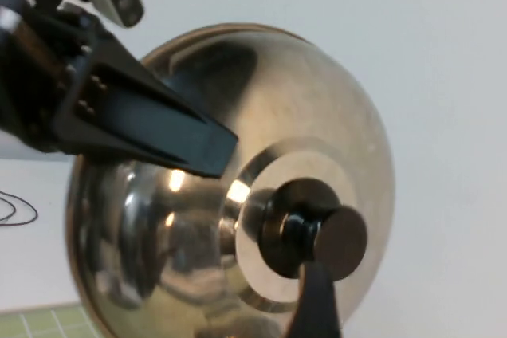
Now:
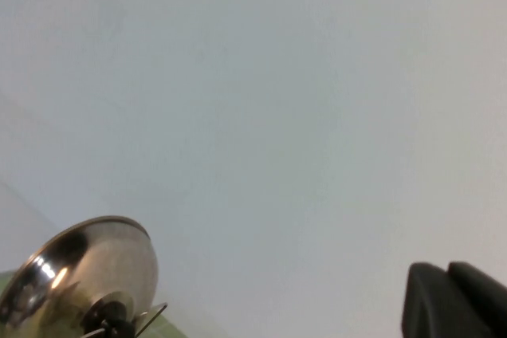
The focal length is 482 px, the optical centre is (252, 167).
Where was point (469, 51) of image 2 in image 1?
out of view
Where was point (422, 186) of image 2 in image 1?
out of view
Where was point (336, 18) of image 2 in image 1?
out of view
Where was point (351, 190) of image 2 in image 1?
out of view
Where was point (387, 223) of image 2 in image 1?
out of view
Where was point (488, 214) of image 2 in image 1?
out of view
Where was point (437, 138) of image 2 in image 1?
out of view
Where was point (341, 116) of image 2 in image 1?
out of view
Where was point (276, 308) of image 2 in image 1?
out of view
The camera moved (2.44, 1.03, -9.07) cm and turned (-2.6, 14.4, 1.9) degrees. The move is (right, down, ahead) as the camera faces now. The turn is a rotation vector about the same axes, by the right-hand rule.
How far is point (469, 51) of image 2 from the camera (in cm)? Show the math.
Match in image 1: out of view, so can't triangulate
Depth ≈ 51.4 cm
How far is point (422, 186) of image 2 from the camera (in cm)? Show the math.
Match in image 1: out of view, so can't triangulate
Depth ≈ 55.6 cm
